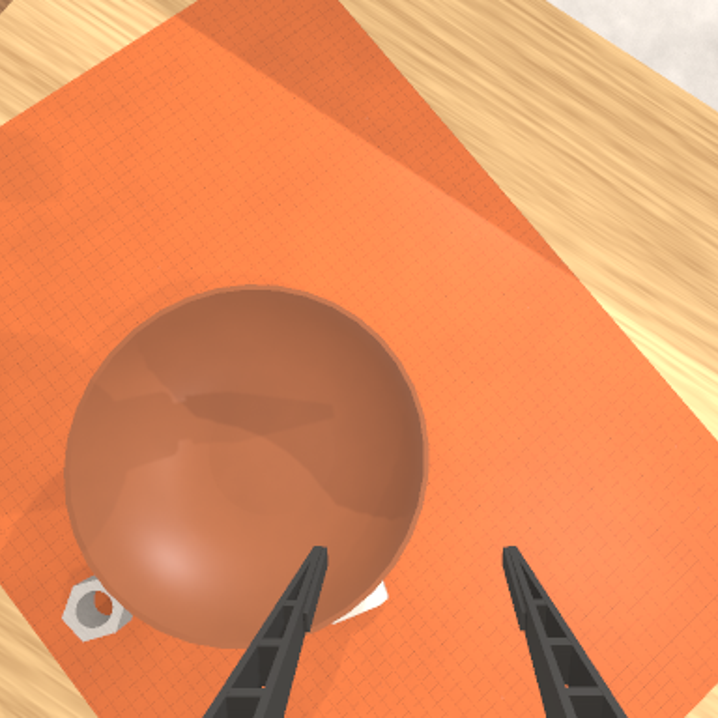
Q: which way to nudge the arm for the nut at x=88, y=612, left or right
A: left
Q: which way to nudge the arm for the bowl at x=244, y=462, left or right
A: left
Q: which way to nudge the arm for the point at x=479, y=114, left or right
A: right
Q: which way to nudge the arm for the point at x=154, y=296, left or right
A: left
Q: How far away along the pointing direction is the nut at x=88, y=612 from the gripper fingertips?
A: 3.8 in
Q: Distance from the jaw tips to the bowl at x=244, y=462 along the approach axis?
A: 5.3 in
